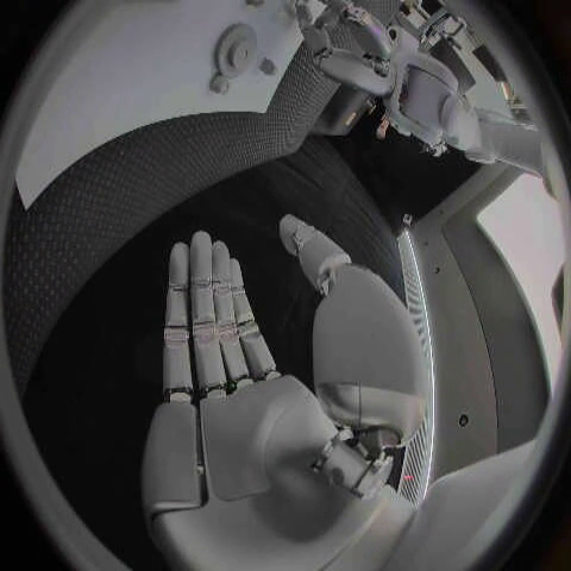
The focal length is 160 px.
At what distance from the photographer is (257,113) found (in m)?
0.26

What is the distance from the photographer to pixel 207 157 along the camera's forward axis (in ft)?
0.79

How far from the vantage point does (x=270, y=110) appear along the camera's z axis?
0.910ft

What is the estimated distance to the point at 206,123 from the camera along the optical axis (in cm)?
17.8

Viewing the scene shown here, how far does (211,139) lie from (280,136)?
0.30 metres

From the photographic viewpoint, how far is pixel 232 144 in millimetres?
273

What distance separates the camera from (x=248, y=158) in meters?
0.37

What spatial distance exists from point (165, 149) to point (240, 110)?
14.4 centimetres

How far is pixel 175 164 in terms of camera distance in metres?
0.18

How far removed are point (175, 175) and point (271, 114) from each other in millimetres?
252

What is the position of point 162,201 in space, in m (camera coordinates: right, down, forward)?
(-0.197, -0.111, 0.211)

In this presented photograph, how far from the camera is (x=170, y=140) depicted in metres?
0.15

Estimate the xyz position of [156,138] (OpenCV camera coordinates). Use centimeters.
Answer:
(-15.0, -14.1, 12.7)

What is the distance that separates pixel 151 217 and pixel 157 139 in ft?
0.38

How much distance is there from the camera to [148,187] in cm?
16.4

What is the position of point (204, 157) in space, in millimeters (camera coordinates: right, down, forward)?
(-136, -182, 232)

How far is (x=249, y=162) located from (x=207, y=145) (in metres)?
0.20
